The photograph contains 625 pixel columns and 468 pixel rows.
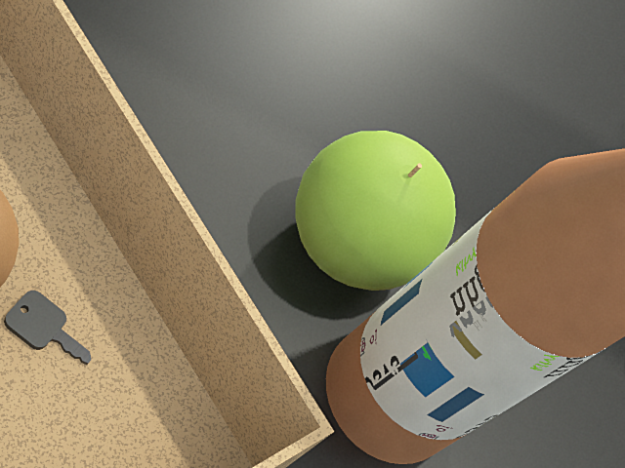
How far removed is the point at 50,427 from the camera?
1.922 feet

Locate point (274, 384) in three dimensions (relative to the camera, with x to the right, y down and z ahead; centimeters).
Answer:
(-1.7, 6.7, 57.7)

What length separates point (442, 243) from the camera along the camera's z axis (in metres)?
0.657

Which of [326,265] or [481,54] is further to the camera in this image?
[481,54]

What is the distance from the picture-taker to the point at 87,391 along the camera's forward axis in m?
0.601

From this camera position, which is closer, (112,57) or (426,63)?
(112,57)

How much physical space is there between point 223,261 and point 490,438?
0.653 feet

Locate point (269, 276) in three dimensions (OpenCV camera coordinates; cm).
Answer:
(-2.3, 2.2, 67.5)

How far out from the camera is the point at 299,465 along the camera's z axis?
633mm

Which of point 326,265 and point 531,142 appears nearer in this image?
point 326,265

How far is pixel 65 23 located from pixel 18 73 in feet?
0.219

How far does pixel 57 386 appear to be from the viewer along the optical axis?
596 millimetres

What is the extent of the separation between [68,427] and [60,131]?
0.151 m

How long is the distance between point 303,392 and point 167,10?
0.869 ft

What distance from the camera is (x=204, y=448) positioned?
0.613 m

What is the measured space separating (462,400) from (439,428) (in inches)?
1.33

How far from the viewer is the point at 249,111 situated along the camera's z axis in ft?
2.356

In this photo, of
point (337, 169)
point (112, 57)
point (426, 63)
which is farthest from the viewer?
point (426, 63)

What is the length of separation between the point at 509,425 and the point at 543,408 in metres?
0.027

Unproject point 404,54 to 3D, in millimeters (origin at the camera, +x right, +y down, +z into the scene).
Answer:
(56, -110, 788)

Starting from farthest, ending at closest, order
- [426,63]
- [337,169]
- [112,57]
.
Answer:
1. [426,63]
2. [112,57]
3. [337,169]

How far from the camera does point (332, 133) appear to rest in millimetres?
736

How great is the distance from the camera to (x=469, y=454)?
67.7 centimetres
